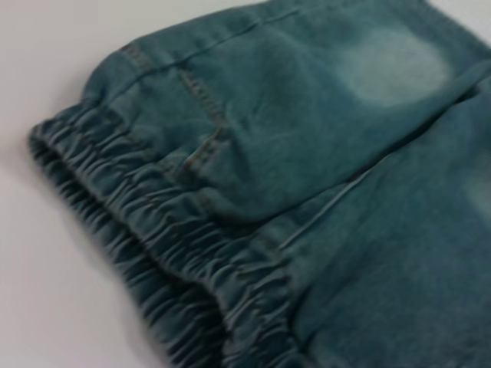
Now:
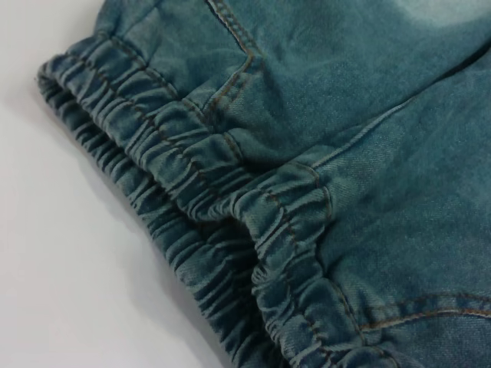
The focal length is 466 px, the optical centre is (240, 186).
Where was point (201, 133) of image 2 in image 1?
[175, 190]
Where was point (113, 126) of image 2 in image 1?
[96, 183]
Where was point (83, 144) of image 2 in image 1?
[66, 198]
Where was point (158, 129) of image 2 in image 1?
[136, 187]
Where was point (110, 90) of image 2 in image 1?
[94, 152]
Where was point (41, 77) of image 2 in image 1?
[32, 138]
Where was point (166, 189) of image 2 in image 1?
[142, 240]
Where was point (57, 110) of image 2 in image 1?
[44, 167]
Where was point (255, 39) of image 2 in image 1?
[224, 112]
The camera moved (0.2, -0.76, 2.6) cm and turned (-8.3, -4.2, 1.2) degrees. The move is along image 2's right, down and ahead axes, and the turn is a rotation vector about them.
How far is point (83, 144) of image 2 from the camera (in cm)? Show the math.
Same point in image 1: (66, 198)
Lens distortion: small
Corrected for the turn = (66, 198) rotated by (8.3, 4.2, -1.2) degrees = (103, 134)
Disparity in x = 103 - 83 = 20 px
Pixels from centre = 103 - 240 = -137 px
Depth = (focal length · move right - pixels from centre · move ahead) / disparity = (466 · 0.2 - (-137) · 2.6) / 20 = (93.2 - (-356.2)) / 20 = 449.4 / 20 = 22.5 cm
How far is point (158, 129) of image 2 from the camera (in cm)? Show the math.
Same point in image 1: (136, 187)
Lens distortion: small
Corrected for the turn = (136, 187) rotated by (8.3, 4.2, -1.2) degrees = (170, 121)
Disparity in x = 170 - 158 = 12 px
Pixels from centre = 170 - 240 = -70 px
Depth = (focal length · move right - pixels from centre · move ahead) / disparity = (466 · 0.2 - (-70) · 2.6) / 12 = (93.2 - (-182)) / 12 = 275.2 / 12 = 22.9 cm
